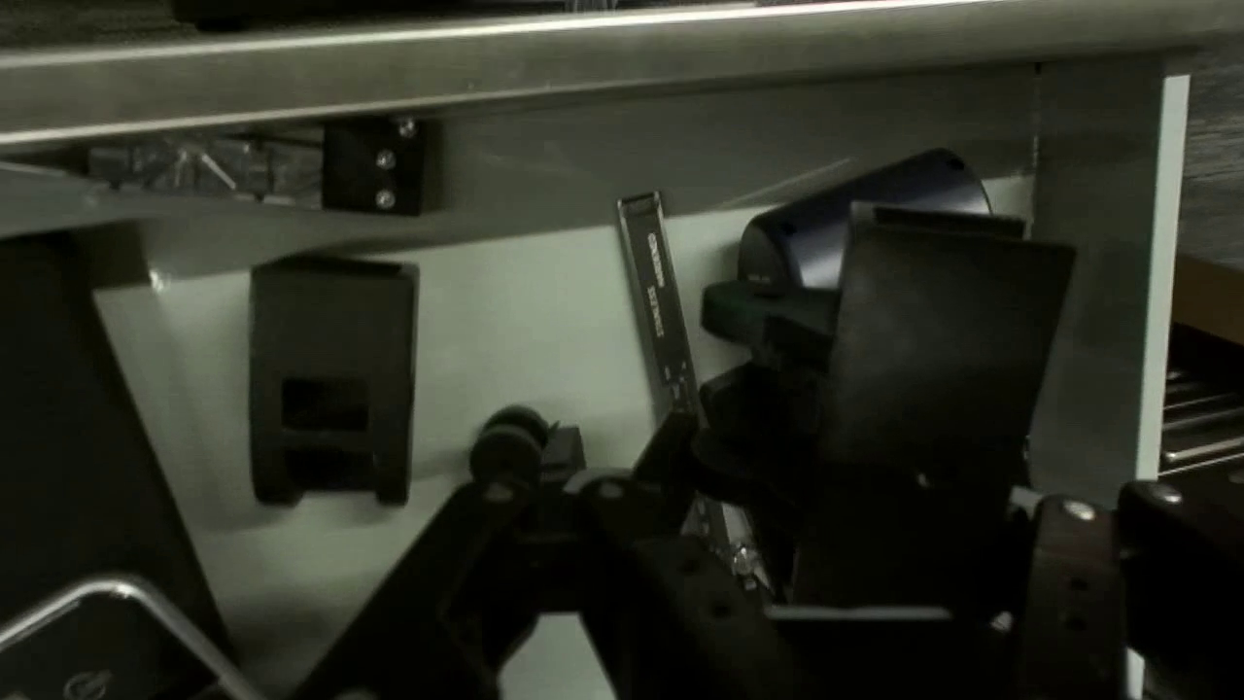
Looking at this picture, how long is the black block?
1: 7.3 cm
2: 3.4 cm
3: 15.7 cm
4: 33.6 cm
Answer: 1
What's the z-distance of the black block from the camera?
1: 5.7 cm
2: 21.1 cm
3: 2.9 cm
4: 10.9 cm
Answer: 2
